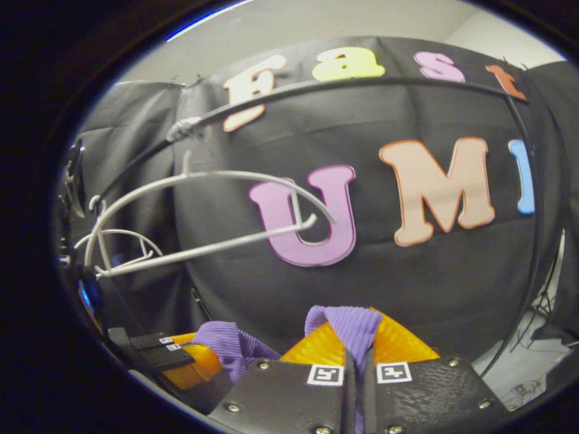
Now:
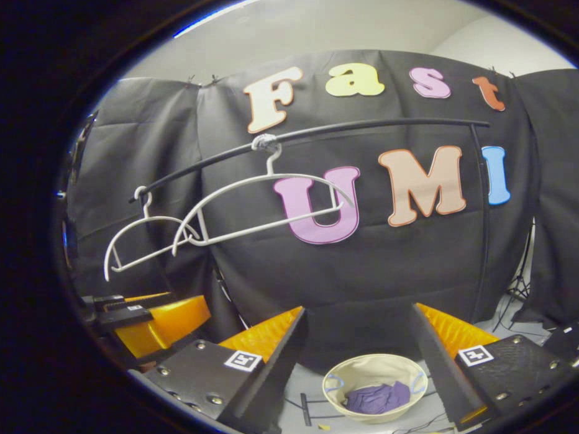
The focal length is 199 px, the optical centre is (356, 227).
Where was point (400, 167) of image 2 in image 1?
[409, 165]
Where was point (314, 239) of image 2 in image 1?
[300, 260]
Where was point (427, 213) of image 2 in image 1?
[446, 227]
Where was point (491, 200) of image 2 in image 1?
[523, 208]
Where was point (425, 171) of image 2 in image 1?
[444, 169]
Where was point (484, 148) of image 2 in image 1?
[511, 143]
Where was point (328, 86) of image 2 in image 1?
[316, 72]
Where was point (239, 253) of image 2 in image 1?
[216, 274]
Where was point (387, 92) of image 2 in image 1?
[389, 75]
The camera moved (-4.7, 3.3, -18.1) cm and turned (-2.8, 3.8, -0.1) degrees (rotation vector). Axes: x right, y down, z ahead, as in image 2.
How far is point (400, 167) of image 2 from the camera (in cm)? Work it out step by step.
Same point in image 1: (409, 165)
Lens distortion: too large to triangulate
Estimated depth ≈ 65.9 cm
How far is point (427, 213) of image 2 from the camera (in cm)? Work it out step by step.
Same point in image 1: (446, 227)
Lens distortion: too large to triangulate
Estimated depth ≈ 72.5 cm
